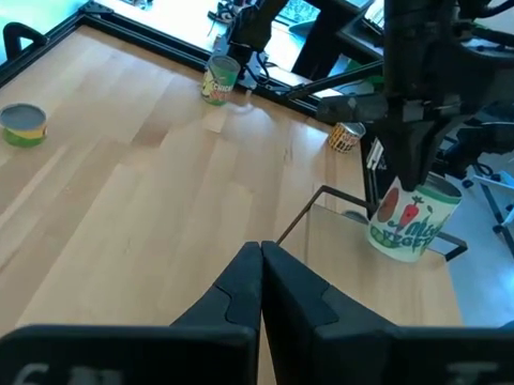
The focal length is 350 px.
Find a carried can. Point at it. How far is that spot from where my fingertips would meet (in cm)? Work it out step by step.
Where the fingertips would meet: pixel (255, 256), depth ≈ 11.0 cm
Carried can: pixel (414, 212), depth ≈ 35.3 cm
Forward = object depth - fingertip depth = 35.3 - 11.0 = 24.3 cm
Right of the fingertips ≈ 18.6 cm
Down from the fingertips ≈ -0.3 cm
Distance = √(forward² + right² + down²) = √(24.3² + 18.6² + (-0.3)²) = 30.6 cm
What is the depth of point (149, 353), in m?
0.036
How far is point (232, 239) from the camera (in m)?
0.551
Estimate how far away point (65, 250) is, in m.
0.455
